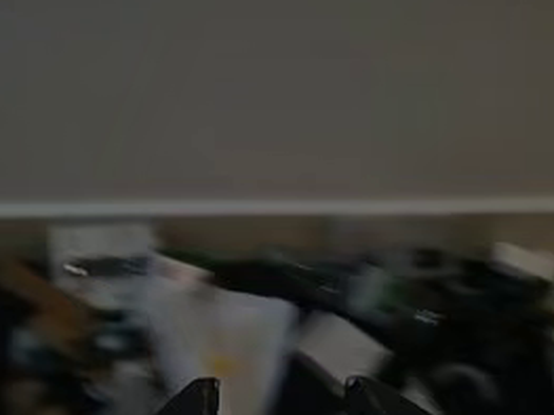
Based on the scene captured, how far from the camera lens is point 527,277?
0.823 meters

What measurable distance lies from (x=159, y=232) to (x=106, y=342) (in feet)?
0.375

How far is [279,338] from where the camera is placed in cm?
77.8

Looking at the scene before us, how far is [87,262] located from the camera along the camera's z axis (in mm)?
799

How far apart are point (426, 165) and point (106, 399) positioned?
35.1cm

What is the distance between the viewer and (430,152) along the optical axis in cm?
76.2

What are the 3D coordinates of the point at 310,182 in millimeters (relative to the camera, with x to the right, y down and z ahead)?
(30, -21, 780)

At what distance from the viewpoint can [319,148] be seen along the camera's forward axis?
2.466 ft

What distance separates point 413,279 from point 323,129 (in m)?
0.178

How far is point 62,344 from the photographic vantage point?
2.533 feet

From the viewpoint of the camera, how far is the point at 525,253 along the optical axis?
84.2 cm

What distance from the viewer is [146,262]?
0.794 m

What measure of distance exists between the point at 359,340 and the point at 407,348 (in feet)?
0.149

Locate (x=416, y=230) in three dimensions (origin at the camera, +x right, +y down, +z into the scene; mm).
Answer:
(131, 23, 821)

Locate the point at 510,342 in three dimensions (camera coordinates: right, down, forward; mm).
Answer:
(213, 124, 789)

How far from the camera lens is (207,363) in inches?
28.23

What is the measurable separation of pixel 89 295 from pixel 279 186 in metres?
0.207

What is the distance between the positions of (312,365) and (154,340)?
14.6 cm
